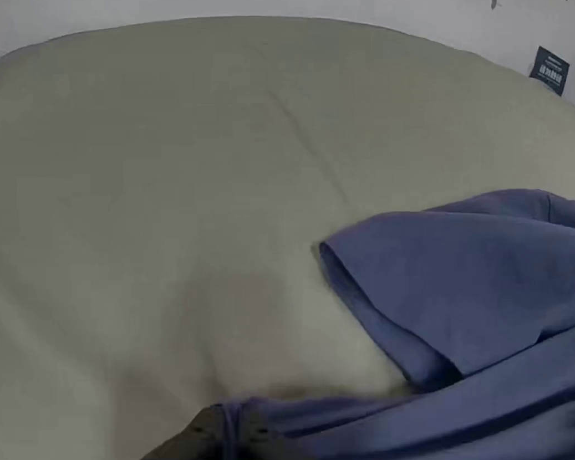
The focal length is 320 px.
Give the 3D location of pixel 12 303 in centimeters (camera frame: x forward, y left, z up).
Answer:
(11.7, 14.2, -3.3)

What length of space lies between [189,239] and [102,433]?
0.334 feet

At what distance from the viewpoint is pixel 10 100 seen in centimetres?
30.6

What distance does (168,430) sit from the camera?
9.4 centimetres

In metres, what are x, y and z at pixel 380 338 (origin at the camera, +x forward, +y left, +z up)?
(0.129, -0.042, -0.046)

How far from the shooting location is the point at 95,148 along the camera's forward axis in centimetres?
20.9

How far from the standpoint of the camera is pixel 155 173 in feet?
0.624

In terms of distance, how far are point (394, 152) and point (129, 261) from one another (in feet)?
0.664

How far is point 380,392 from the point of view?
0.115 metres

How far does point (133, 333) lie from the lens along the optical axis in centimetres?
11.8

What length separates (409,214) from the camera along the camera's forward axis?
0.584 ft

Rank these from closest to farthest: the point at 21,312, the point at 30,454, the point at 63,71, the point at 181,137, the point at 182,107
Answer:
the point at 30,454
the point at 21,312
the point at 181,137
the point at 182,107
the point at 63,71

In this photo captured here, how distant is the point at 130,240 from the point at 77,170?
0.091m

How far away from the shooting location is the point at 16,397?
87 millimetres

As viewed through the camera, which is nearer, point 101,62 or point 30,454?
point 30,454

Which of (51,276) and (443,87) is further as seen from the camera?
(443,87)

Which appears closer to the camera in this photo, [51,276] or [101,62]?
[51,276]

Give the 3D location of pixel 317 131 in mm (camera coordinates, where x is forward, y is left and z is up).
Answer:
(242, -25, 78)

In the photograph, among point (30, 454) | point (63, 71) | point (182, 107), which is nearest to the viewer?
point (30, 454)

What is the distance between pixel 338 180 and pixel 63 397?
0.192 meters

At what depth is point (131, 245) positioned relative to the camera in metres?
0.150

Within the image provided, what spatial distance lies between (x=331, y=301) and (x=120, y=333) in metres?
0.096

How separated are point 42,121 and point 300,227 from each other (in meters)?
0.291
